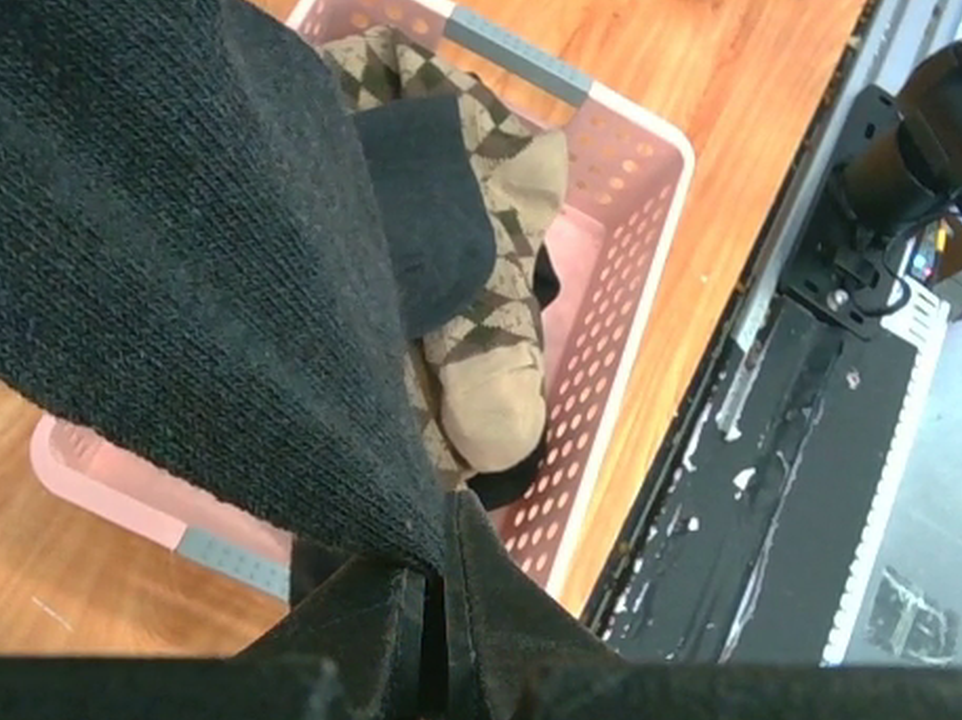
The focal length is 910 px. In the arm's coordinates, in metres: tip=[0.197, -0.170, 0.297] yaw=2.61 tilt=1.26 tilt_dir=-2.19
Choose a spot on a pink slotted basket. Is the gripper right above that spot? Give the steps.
Pink slotted basket: pixel (611, 230)
Going straight down, the gripper lands at: (276, 651)
Gap right in the picture: about 0.171 m
Gap up in the picture: about 0.241 m
Picture right, in the arm's axes = (cos(yaw), sin(yaw)) = (cos(2.61), sin(2.61)) = (-0.862, 0.507)
Picture up, in the arm's axes = (-sin(yaw), cos(yaw)) = (-0.507, -0.862)
Move = gap right * picture right + gap up * picture up = 0.171 * (-0.862, 0.507) + 0.241 * (-0.507, -0.862) = (-0.270, -0.121) m
Goal = tip + move = (0.197, -0.170) + (-0.270, -0.121) = (-0.073, -0.291) m
Length of the move = sqrt((-0.270)^2 + (-0.121)^2) = 0.296 m
Lined up (within 0.02 m)? 0.296 >= 0.02, so no
